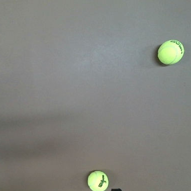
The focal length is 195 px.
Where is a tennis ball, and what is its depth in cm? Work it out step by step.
Pixel: (98, 182)
Endpoints: (87, 181), (108, 181)
Apparent span = 108 - 87 = 21 px
Actual span: about 7.0 cm
Distance = focal length * actual span / apparent span = 195 * 7.0 / 21 = 65.0 cm
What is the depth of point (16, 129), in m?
0.653
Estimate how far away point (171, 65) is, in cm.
59.3
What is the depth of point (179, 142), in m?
0.642
